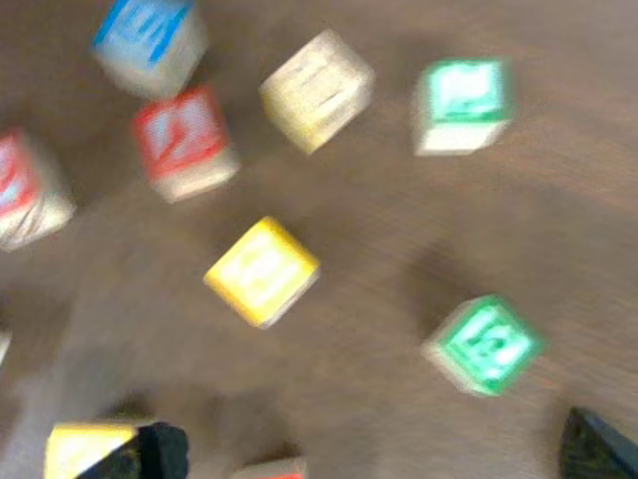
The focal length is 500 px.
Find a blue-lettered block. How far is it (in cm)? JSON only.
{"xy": [149, 42], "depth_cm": 22.1}
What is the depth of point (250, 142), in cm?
25.1
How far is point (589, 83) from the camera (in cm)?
26.5
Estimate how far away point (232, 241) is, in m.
0.24
